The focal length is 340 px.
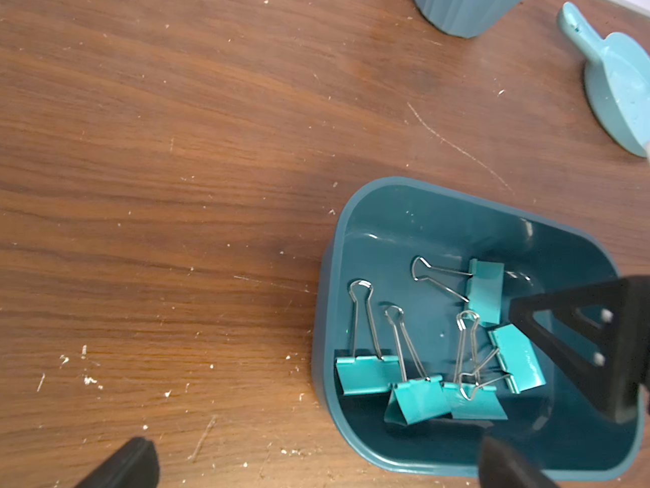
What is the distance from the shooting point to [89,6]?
0.828 ft

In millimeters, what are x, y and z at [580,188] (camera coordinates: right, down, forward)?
(290, -59, 396)

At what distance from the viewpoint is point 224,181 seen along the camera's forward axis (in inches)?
10.03

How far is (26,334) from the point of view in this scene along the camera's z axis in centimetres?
19.3

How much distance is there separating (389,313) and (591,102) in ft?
1.276

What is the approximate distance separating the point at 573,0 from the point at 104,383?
26.94 inches

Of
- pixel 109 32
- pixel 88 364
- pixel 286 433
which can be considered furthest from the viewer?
pixel 109 32

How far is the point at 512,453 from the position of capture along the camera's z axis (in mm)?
85

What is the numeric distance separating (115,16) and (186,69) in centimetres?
6.3

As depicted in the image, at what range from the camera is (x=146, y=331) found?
0.214 m

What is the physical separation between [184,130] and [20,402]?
0.624 feet

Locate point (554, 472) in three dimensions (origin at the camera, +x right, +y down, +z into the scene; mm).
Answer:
(145, 135, 217)

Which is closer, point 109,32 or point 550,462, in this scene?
point 550,462

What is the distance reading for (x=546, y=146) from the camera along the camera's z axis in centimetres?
39.3

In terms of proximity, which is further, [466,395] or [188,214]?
[466,395]

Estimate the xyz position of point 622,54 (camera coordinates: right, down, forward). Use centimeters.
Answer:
(37.6, -22.5, 44.6)

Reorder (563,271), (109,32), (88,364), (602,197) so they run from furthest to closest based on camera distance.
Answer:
(602,197) → (563,271) → (109,32) → (88,364)

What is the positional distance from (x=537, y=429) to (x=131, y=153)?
1.235 ft

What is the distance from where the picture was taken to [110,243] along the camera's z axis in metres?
0.219

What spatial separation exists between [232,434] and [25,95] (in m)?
0.254

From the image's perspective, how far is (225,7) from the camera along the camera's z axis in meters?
0.293

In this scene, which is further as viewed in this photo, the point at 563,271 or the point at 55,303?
the point at 563,271

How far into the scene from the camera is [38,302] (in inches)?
7.81
